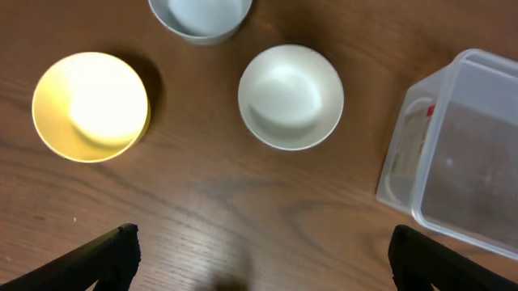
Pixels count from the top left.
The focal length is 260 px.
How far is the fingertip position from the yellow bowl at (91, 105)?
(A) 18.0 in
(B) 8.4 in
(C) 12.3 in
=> (C) 12.3 in
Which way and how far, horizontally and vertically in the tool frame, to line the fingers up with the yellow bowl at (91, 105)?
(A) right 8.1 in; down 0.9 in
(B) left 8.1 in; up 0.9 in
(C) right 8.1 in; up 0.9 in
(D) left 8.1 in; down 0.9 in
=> (D) left 8.1 in; down 0.9 in
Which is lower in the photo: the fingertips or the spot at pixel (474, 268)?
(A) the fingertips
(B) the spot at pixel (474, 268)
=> (B) the spot at pixel (474, 268)
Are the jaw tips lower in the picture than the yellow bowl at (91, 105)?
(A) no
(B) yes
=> (B) yes
